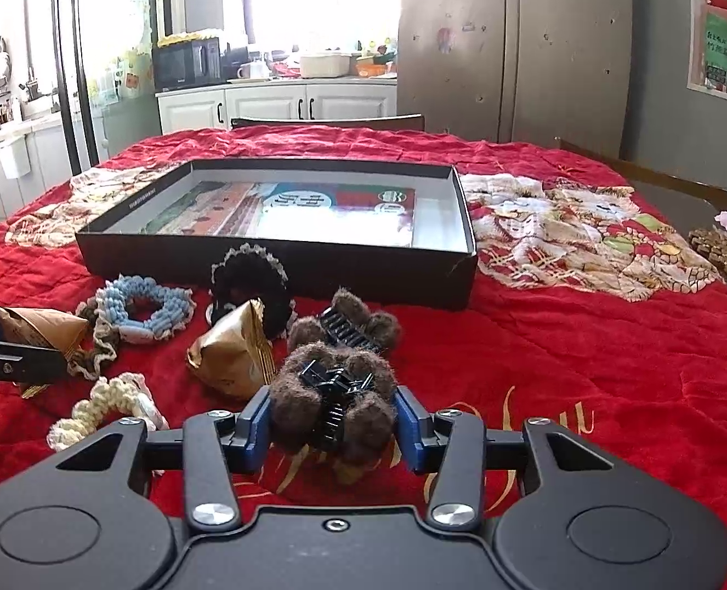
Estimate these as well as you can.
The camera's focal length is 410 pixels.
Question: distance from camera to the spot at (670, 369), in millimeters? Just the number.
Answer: 214

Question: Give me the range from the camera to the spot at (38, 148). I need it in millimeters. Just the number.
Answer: 1986

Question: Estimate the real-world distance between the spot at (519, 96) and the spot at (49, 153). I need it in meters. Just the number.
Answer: 2.741

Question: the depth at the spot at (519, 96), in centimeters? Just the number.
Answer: 130.7

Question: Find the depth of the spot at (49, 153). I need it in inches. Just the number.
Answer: 78.2

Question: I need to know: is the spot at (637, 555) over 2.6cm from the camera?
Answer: Yes

